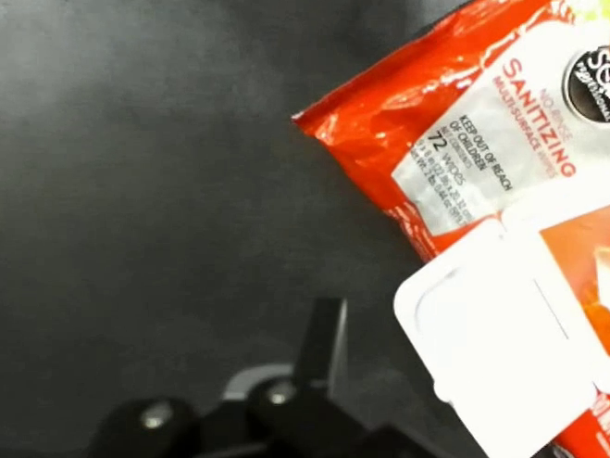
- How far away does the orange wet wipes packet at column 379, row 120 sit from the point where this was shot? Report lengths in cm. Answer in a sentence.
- Seen from the camera, the orange wet wipes packet at column 379, row 120 lies at a depth of 29.1 cm.
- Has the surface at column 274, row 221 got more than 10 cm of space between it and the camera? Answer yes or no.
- Yes
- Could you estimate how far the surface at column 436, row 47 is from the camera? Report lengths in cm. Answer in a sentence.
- The depth of the surface at column 436, row 47 is 28.7 cm.
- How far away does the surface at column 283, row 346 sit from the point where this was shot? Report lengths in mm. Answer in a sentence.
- Measured from the camera, the surface at column 283, row 346 is 359 mm away.
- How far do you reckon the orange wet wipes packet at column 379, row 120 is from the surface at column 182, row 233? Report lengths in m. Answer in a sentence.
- distance from the orange wet wipes packet at column 379, row 120 to the surface at column 182, row 233 is roughly 0.117 m
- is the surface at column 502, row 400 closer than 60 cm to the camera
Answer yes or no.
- Yes
